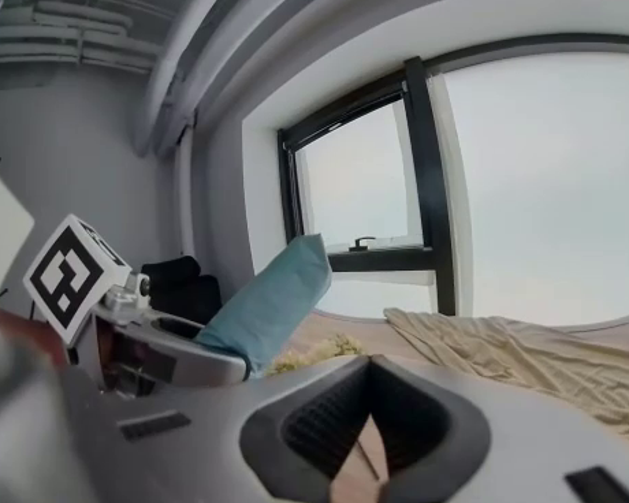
The distance between the lens and the point at (290,310) is 7.1 in.
Seen from the camera, the umbrella seen at (270,301) lies at a depth of 7.0 in.
The depth of the point at (342,284) is 46.4 in.
The point at (286,280) has a depth from the camera of 7.2 in.
The point at (558,271) is at a depth of 17.2 in.
The distance between the camera and the point at (521,186) comes out to 20.3 in.
Comparing the point at (323,156) with the point at (197,172), the nearer to the camera is the point at (323,156).
